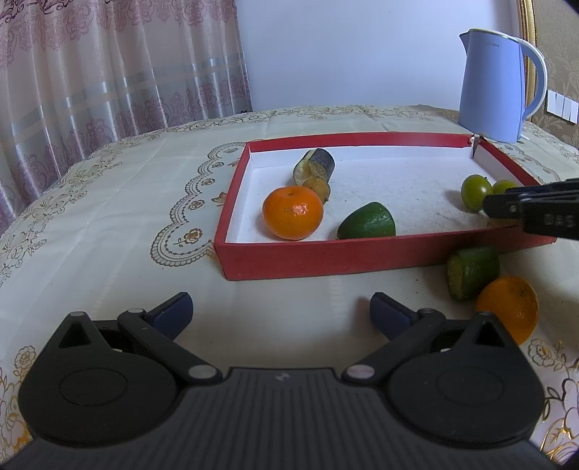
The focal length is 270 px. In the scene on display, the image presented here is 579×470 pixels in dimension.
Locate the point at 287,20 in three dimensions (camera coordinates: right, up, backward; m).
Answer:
(0.021, 0.900, -0.906)

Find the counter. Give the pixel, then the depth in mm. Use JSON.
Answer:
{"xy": [308, 289], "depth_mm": 167}

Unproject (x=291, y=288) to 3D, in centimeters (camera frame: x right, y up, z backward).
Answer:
(0.6, -3.8, -16.9)

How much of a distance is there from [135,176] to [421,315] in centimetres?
40.4

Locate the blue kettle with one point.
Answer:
(498,84)

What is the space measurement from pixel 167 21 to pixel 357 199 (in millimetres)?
977

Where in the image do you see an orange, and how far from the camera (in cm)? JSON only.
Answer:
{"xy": [508, 306], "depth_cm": 10.1}

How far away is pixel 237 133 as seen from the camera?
452 mm

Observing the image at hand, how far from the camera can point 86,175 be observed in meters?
0.416

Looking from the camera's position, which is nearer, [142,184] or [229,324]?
[229,324]

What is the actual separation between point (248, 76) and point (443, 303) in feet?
4.272

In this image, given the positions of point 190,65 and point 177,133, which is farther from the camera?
point 190,65

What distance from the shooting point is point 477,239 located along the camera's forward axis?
14.9cm

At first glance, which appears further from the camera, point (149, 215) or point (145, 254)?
point (149, 215)

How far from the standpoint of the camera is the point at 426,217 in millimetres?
212

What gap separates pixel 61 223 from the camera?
27.6 centimetres

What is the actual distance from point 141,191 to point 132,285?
17.3 centimetres

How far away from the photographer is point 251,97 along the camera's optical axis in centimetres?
121.4

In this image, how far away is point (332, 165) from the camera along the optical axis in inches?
10.01

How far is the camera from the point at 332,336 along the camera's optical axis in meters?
0.138
